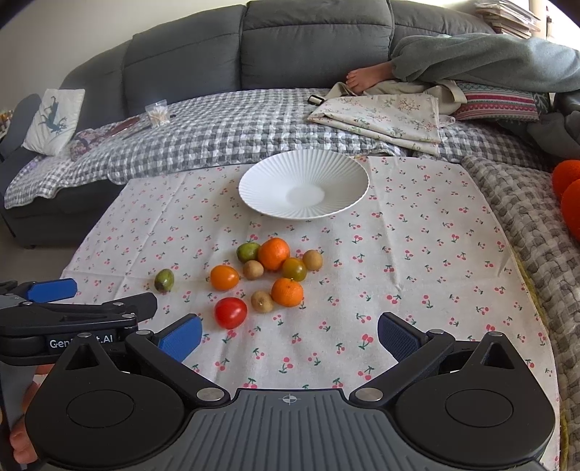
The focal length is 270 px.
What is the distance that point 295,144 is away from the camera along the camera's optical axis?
0.551 meters

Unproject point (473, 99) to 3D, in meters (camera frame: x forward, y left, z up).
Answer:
(0.503, -0.475, 0.394)

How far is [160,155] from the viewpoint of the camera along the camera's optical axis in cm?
58.9

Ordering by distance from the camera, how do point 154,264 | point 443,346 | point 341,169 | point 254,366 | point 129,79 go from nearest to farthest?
point 443,346, point 254,366, point 154,264, point 341,169, point 129,79

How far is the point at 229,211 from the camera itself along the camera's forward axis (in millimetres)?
461

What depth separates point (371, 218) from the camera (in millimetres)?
413

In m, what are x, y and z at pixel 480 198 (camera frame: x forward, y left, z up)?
(0.387, -0.334, 0.092)

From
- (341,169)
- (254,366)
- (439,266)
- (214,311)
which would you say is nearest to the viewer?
(254,366)

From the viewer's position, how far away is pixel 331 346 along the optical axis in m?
0.277

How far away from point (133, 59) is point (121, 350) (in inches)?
55.80

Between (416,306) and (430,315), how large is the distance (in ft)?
0.070

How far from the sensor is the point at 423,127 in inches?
20.80

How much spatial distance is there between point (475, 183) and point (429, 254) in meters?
0.209

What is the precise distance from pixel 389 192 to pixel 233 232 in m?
0.279

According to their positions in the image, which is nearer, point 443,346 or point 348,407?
point 348,407

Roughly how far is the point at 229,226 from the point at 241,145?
23.8 cm

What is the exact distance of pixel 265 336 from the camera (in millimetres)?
293

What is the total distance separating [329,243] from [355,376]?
19.3 cm

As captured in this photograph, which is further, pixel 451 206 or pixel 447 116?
pixel 447 116

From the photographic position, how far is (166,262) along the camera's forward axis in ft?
1.295

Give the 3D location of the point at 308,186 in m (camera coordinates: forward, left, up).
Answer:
(0.484, -0.031, 0.116)

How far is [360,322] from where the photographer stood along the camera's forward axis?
0.952ft

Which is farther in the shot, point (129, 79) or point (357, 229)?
point (129, 79)
